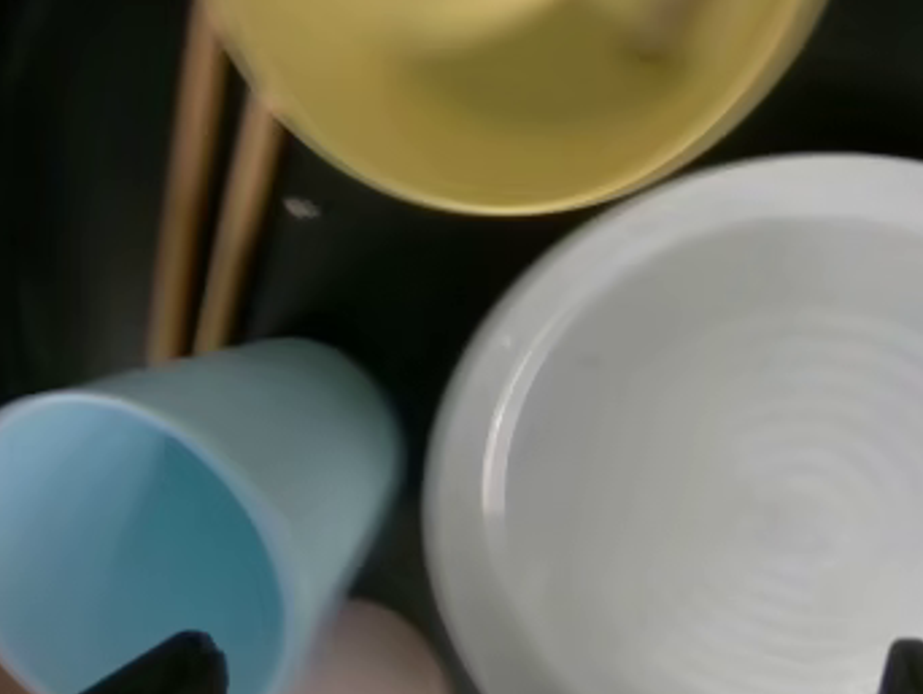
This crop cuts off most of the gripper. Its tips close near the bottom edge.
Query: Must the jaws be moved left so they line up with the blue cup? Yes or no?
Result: yes
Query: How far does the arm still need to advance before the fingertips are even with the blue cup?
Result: 115 mm
